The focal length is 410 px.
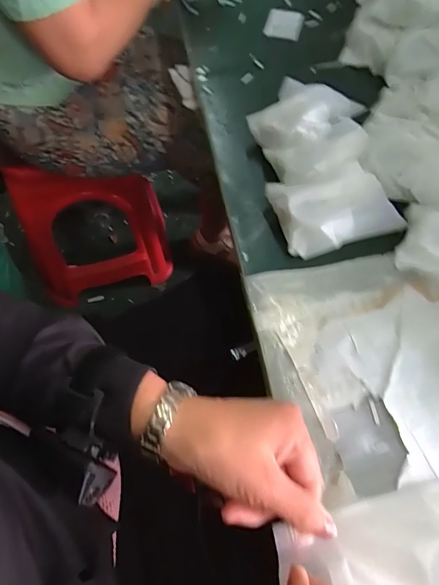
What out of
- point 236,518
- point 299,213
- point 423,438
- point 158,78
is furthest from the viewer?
point 158,78

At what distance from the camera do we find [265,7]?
633 millimetres

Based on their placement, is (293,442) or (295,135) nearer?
(293,442)

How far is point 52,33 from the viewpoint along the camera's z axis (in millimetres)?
498

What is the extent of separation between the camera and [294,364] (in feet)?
1.162

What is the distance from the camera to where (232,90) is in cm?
53.8

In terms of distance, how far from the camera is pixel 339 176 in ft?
1.333

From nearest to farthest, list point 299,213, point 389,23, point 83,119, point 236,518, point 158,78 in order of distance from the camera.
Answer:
point 236,518
point 299,213
point 389,23
point 83,119
point 158,78

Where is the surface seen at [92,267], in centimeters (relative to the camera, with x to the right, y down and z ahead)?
(-33.5, -6.7, 107.9)

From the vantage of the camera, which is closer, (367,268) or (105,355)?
(105,355)

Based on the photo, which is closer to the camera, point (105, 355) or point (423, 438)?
point (105, 355)

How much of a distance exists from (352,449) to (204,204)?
116.5 cm

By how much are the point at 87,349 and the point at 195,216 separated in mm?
1164

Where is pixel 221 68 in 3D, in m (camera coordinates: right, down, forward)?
(0.003, -0.308, 0.560)

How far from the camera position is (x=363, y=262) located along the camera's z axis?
0.405 metres

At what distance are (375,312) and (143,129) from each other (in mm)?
554

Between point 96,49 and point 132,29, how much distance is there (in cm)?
6.1

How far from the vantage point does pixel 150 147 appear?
0.775 metres

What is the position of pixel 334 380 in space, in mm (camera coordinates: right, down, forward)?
(99, 76, 349)

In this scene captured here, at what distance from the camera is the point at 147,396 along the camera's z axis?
0.267 m

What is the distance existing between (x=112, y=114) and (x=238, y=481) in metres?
0.661

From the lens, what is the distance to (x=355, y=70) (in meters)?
0.553

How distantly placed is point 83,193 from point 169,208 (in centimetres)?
56.5
